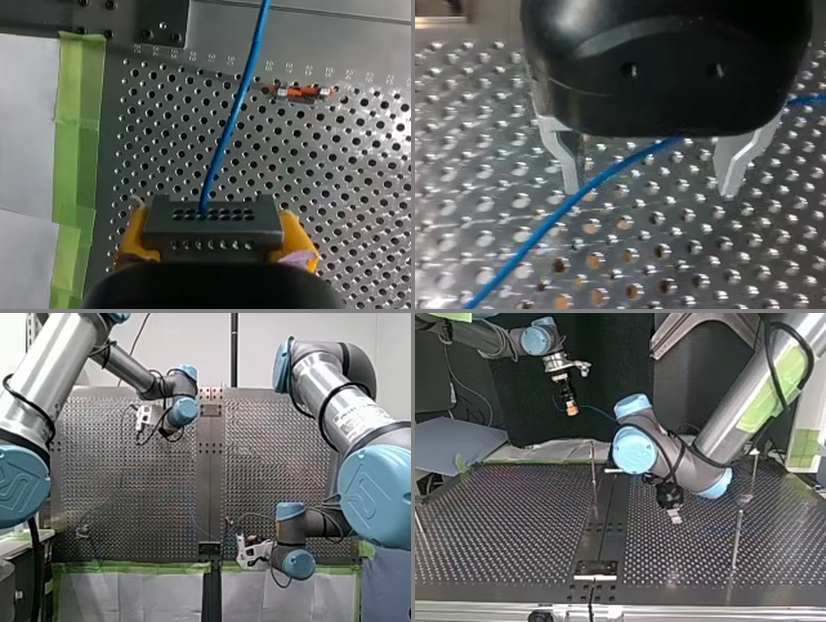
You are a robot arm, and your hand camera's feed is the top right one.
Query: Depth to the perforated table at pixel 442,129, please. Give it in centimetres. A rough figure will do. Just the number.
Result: 24
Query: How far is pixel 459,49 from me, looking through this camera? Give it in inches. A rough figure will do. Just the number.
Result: 10
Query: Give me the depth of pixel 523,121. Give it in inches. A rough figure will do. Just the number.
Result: 10
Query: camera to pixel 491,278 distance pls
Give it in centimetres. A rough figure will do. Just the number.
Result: 21
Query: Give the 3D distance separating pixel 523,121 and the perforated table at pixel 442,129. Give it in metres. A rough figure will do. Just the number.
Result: 0.05
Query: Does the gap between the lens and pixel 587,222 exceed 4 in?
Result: yep
